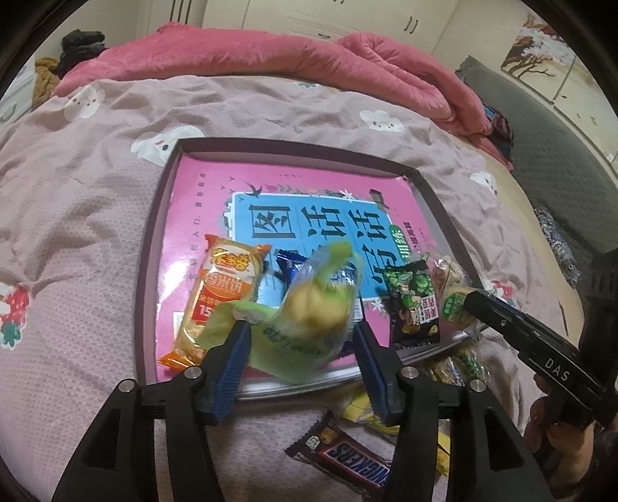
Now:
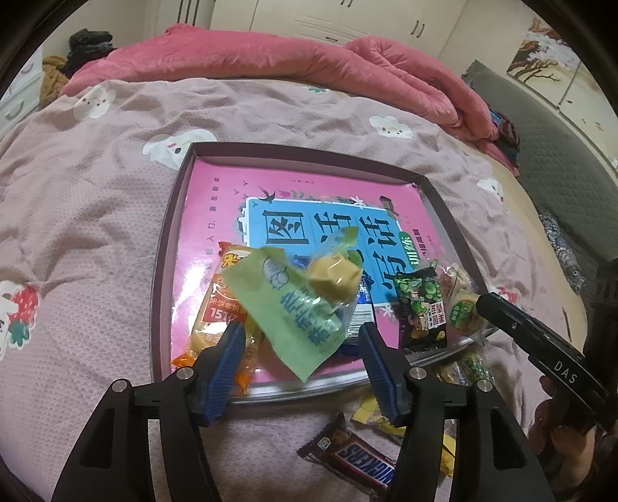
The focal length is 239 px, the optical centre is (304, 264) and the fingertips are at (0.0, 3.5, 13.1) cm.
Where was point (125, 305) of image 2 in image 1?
[111, 302]
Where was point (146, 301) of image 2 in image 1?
[131, 297]
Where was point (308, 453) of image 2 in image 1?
[297, 453]
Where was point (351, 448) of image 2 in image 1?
[341, 447]
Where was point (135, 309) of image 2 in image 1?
[121, 306]
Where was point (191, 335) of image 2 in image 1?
[179, 333]
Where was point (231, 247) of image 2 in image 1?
[219, 241]
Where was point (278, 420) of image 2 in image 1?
[265, 418]
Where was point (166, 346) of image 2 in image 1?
[151, 344]
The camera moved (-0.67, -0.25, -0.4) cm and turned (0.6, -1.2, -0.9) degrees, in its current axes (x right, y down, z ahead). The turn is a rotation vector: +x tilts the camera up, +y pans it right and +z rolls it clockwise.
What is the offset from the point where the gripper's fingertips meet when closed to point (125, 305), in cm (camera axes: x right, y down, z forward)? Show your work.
Same point in image 1: (111, 302)
Lens distortion: too large to triangulate
Depth by eye ≈ 13.3 cm
Right of the camera ≈ -12.7 cm
Down from the camera ≈ 2.9 cm
Offset = (right, down, depth) - fingertips = (-12.7, 2.9, 13.3) - (0.0, 3.5, 13.1) = (-12.7, -0.6, 0.2) cm
Between the fingers? no
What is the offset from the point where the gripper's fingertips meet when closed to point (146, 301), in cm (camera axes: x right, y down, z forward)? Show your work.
Same point in image 1: (131, 297)
Lens distortion: too large to triangulate
Depth by eye ≈ 14.0 cm
Right of the camera ≈ -11.1 cm
Down from the camera ≈ 2.6 cm
Offset = (right, down, depth) - fingertips = (-11.1, 2.6, 14.0) - (0.0, 3.5, 13.1) = (-11.1, -0.9, 0.9) cm
Between the fingers? no
